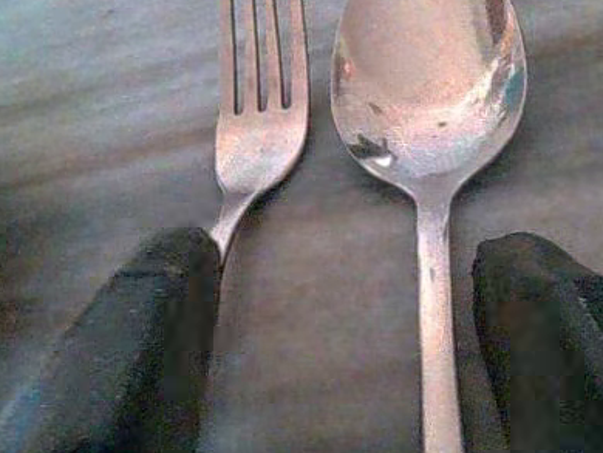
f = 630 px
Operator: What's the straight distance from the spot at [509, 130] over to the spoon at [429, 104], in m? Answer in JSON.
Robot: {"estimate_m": 0.019}
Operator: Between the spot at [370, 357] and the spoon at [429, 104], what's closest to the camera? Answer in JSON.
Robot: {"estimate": "spot at [370, 357]"}
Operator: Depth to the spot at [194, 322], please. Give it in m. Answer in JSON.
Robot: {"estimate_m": 0.094}
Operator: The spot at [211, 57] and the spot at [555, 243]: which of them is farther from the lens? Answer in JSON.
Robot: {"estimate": "spot at [211, 57]"}
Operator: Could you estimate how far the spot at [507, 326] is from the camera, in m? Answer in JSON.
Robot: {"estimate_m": 0.090}
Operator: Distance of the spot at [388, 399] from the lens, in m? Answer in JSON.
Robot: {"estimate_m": 0.094}
